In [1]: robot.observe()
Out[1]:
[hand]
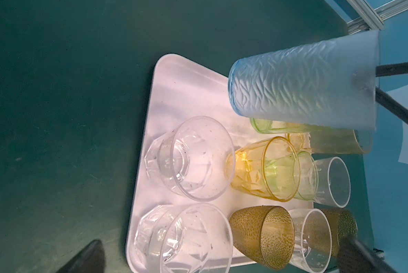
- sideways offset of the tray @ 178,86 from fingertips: 5.8 centimeters to the left
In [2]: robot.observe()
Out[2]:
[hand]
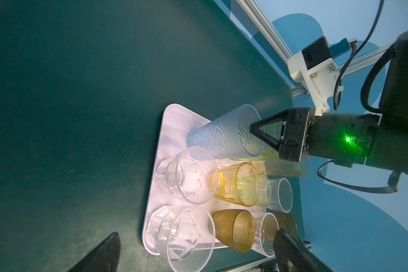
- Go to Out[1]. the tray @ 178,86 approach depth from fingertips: 25.2 centimeters
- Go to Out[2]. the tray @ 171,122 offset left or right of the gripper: 4.9 centimeters to the left
